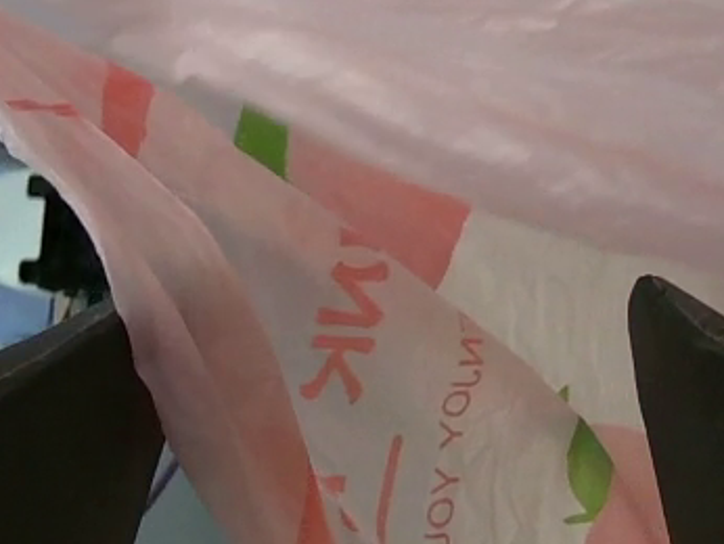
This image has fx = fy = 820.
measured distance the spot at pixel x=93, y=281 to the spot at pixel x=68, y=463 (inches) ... 14.1
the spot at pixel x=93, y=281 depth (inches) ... 17.8
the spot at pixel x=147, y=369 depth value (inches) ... 5.2
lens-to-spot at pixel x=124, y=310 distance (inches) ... 5.0
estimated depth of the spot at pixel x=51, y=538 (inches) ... 4.2
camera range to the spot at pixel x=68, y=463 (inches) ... 4.3
